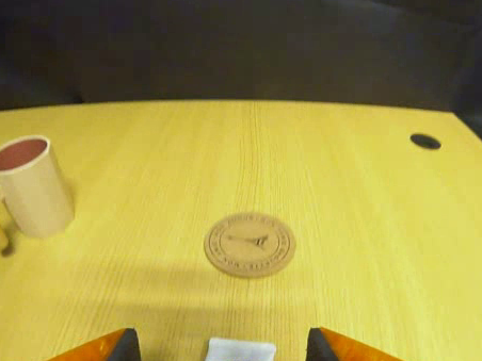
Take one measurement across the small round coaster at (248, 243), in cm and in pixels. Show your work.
Physical size ~ 9.2 cm
Edges: (205, 245), (294, 245)
Apparent size = 294 - 205 = 89 px
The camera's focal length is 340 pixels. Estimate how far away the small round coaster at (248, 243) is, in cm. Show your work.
Depth = focal length * physical size / apparent size = 340 * 9.2 / 89 = 35.1 cm
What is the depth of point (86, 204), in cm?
39.0
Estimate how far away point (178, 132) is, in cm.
54.5
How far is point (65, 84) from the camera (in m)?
0.603
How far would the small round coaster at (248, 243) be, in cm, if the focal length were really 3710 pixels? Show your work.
Depth = focal length * physical size / apparent size = 3710 * 9.2 / 89 = 383.5 cm
